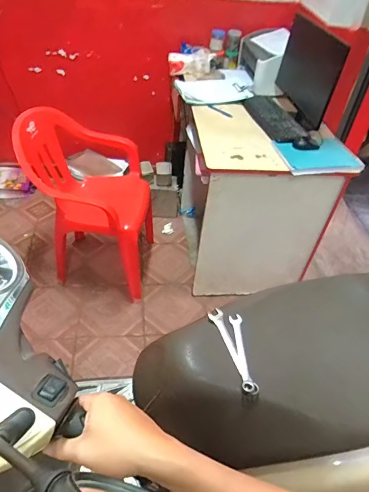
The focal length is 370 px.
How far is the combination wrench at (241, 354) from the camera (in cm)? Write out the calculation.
Edges: (233, 317), (251, 394)
Real size across the view ≈ 13.8 cm
Apparent size = √((251 − 233)² + (394 − 317)²) = 79 px
Depth = focal length × real size / apparent size = 370 × 13.8 / 79 = 64.6 cm
